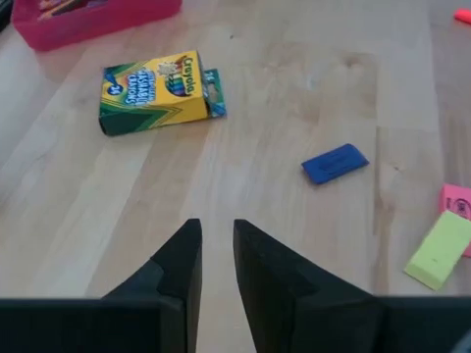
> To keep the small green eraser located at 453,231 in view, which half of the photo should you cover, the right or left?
left
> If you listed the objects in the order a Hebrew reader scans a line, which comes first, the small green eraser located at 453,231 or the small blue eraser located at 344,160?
the small green eraser
